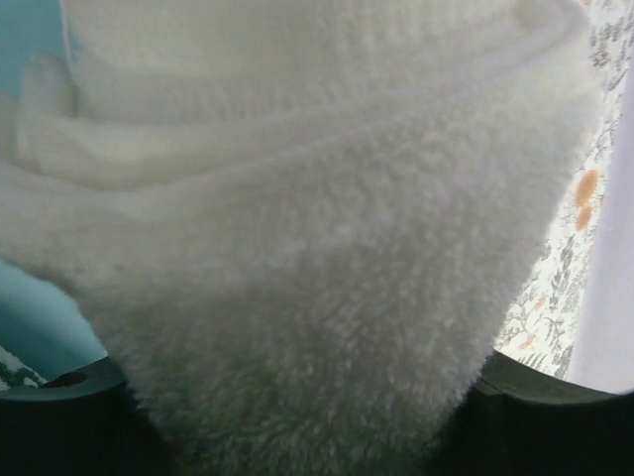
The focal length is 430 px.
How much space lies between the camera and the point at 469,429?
6.7cm

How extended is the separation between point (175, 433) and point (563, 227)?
0.491 metres

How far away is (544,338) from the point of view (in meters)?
0.558

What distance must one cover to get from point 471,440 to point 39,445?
58 mm

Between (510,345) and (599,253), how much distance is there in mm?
168

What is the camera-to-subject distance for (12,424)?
43 millimetres

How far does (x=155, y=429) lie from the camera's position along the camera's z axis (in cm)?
6.9

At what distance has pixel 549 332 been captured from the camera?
1.841ft

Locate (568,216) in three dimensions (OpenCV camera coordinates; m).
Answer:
(0.273, -0.023, 0.457)

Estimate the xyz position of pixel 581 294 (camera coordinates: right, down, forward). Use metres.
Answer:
(0.357, 0.076, 0.568)

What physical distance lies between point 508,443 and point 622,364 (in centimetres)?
67.6

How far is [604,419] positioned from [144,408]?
0.202 feet

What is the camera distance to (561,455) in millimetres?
47

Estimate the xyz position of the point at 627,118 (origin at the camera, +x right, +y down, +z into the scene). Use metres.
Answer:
(0.320, -0.123, 0.433)

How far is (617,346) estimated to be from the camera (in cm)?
57.3

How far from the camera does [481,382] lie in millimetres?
71

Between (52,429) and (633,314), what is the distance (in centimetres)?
65.3

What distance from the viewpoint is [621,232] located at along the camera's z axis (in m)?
0.496
